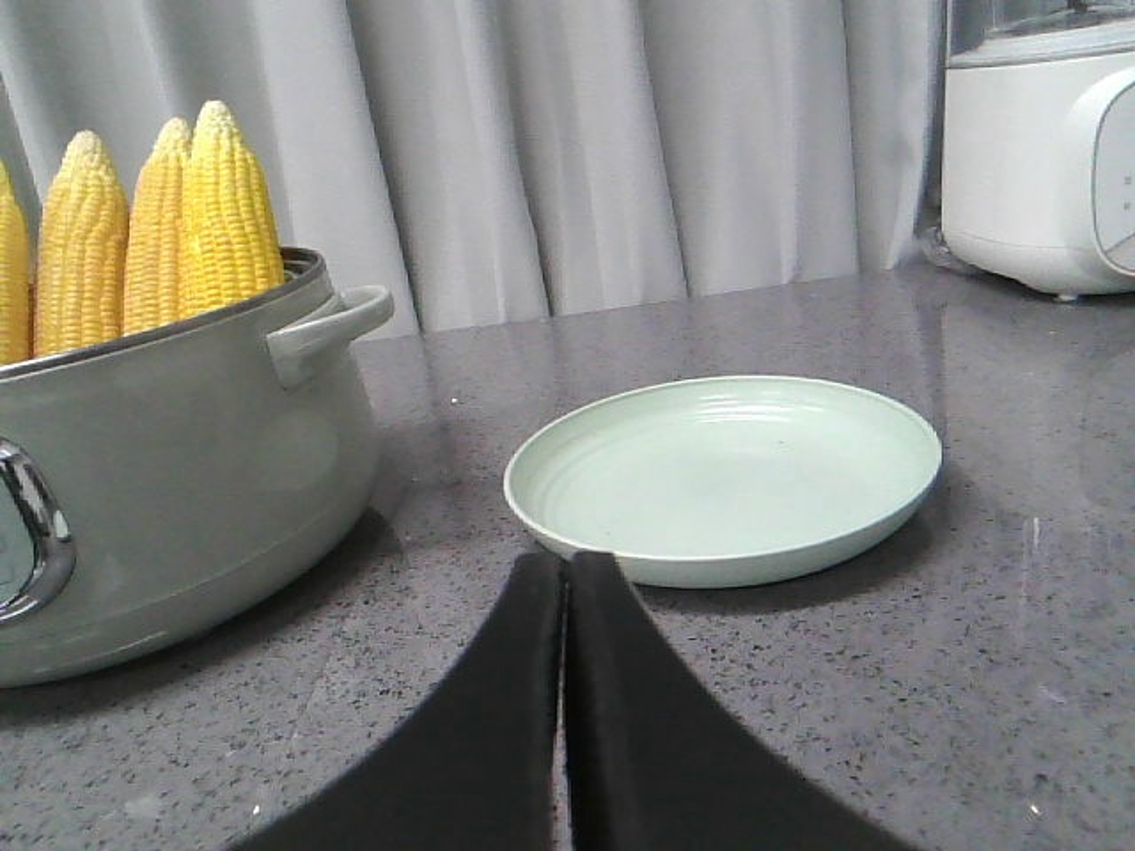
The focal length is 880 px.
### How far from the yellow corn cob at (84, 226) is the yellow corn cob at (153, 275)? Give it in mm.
52 millimeters

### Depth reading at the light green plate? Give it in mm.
428 millimeters

